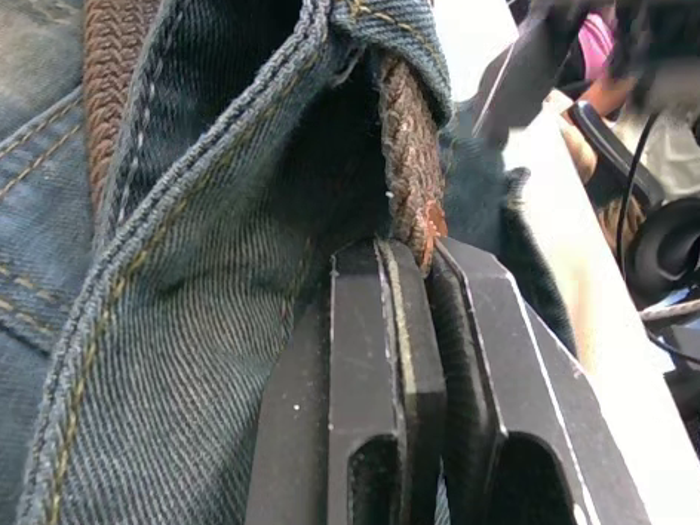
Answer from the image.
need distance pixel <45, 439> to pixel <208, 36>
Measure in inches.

2.6 inches

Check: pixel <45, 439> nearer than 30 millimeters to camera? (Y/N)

N

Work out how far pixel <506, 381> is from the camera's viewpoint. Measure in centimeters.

Around 6.2 centimeters.

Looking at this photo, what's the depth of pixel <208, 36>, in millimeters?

It's about 97 millimeters away.

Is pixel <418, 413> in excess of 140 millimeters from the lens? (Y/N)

N

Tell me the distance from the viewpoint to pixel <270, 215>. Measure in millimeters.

99 millimeters, roughly.

